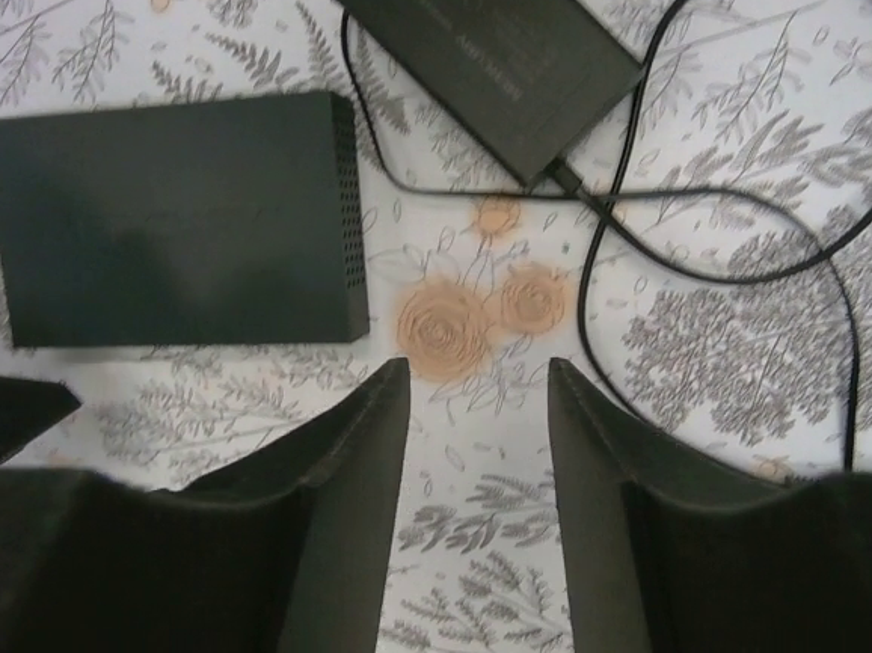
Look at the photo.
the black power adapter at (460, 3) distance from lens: 20 centimeters
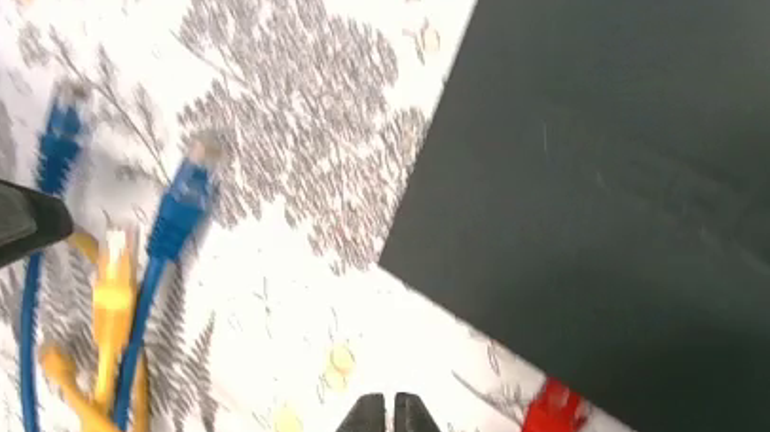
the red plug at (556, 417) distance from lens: 18 centimeters
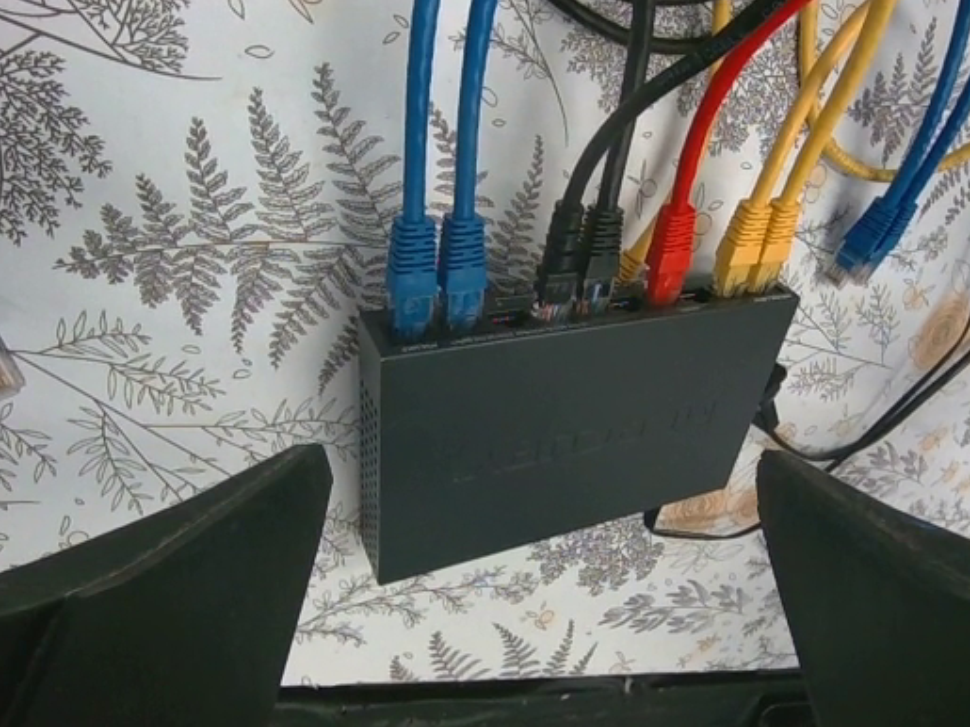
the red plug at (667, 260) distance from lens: 24 centimeters
